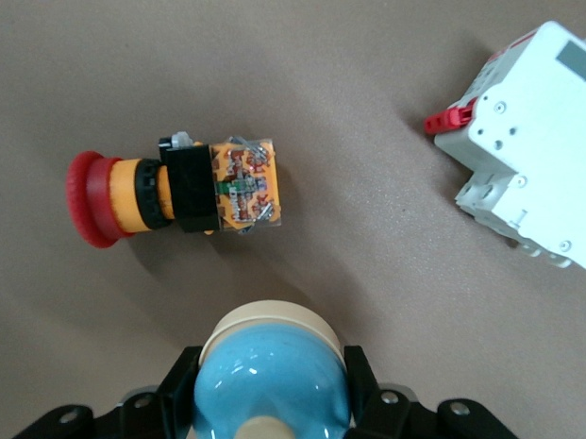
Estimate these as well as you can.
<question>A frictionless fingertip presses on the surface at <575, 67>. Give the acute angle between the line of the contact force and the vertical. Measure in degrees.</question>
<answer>Roughly 1°</answer>
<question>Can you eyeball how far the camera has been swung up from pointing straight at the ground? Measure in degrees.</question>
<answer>Roughly 8°</answer>
